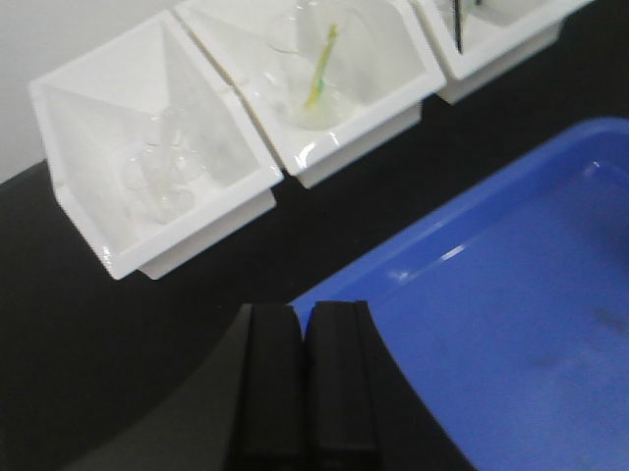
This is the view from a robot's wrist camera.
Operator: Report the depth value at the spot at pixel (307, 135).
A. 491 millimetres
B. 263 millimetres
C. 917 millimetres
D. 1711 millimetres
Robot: A
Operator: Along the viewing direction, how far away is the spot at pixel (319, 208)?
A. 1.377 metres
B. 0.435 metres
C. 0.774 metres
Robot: B
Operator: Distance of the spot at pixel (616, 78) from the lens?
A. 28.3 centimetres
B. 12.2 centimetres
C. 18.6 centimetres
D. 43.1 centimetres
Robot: D
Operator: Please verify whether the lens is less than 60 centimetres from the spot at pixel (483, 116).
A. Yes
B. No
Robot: A
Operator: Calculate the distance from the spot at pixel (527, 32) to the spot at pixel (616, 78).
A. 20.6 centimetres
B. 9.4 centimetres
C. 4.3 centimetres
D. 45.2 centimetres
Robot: B
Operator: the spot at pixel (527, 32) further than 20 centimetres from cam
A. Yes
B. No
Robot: A
